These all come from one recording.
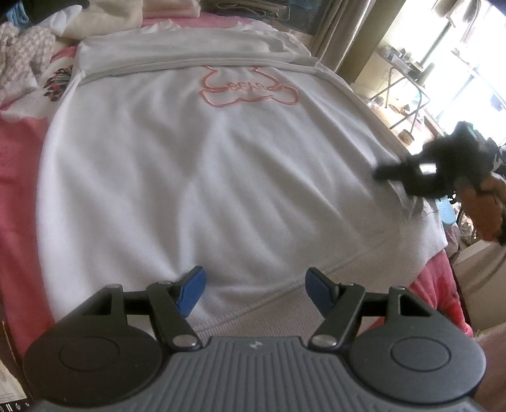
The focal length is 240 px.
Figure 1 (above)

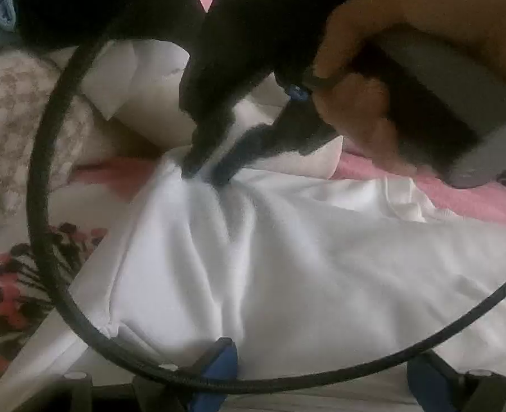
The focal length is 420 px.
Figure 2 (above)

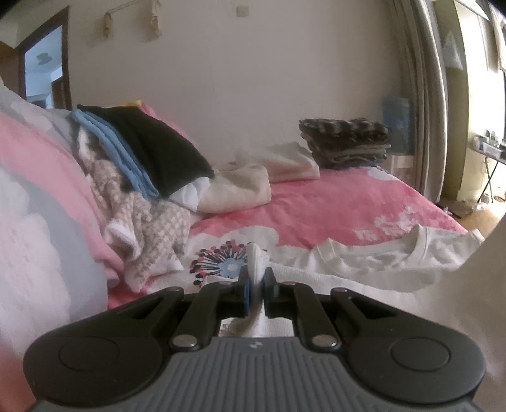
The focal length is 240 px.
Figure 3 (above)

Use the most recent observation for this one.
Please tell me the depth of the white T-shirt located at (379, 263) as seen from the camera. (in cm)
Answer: 29.6 centimetres
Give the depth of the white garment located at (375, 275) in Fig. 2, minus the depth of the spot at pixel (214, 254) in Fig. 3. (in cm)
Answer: -18.2 centimetres
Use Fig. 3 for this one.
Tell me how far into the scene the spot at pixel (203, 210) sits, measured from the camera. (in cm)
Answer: 45.6 centimetres
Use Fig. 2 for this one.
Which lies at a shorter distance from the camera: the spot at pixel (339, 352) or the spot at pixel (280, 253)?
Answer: the spot at pixel (339, 352)
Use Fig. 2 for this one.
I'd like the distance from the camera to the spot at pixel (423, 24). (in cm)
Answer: 12.5 centimetres
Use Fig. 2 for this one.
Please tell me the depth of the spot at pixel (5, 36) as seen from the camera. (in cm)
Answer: 19.2 centimetres
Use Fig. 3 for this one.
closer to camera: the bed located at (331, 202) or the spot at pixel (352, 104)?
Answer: the bed located at (331, 202)
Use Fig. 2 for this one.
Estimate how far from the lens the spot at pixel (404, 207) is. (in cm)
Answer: 30.8 centimetres
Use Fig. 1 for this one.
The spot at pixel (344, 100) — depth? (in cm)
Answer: 37.4 centimetres
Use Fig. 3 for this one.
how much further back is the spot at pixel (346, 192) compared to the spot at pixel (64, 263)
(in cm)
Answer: 37.8 centimetres
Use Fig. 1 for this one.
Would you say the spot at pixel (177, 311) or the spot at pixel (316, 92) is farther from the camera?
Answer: the spot at pixel (316, 92)
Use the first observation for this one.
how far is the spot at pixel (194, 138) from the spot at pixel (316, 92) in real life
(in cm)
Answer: 24.5 centimetres
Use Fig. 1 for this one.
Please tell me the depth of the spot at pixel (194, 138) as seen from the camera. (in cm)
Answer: 22.3 centimetres
